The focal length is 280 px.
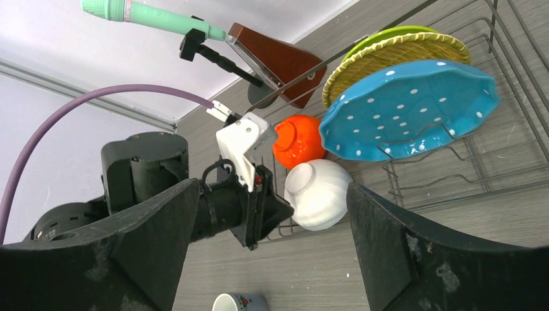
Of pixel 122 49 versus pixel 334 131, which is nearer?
pixel 334 131

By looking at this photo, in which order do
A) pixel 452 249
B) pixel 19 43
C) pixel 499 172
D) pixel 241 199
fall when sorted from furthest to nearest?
pixel 19 43
pixel 499 172
pixel 241 199
pixel 452 249

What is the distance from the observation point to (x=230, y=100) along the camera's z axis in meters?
0.79

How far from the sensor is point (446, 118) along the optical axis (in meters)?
0.35

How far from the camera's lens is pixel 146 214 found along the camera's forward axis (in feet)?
0.32

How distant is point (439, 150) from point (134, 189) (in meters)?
0.39

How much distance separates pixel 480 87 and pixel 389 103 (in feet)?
0.29

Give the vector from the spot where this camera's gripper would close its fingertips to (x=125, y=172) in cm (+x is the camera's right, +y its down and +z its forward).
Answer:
(-11.7, -0.4, 7.2)

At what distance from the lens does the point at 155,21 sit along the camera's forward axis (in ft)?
1.56

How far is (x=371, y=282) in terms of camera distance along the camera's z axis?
0.11 m

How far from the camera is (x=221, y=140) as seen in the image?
29.1 cm

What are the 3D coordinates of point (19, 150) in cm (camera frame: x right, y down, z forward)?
(-64.8, -1.5, 70.1)

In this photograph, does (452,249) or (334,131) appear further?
(334,131)

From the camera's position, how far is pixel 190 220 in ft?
0.46

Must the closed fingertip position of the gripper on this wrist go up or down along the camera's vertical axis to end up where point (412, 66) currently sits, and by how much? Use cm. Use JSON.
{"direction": "up", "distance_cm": 10.1}

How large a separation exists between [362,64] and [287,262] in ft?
1.21

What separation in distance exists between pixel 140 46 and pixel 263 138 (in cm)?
58.0

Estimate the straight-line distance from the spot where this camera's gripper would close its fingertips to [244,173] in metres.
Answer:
0.14

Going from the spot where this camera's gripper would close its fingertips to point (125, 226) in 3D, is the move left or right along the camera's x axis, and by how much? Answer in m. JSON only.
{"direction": "left", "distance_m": 0.043}

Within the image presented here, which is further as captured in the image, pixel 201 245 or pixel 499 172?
pixel 201 245

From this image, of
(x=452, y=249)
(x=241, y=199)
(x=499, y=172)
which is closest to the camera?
(x=452, y=249)

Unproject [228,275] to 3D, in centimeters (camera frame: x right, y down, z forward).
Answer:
(-10.6, 26.3, 61.7)

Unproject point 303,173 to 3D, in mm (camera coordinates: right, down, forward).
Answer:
(43, 26, 430)

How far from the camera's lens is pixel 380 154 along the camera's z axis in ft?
1.38

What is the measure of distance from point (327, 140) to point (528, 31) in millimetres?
291

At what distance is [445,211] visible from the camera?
1.218ft

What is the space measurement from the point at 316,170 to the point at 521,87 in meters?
0.28
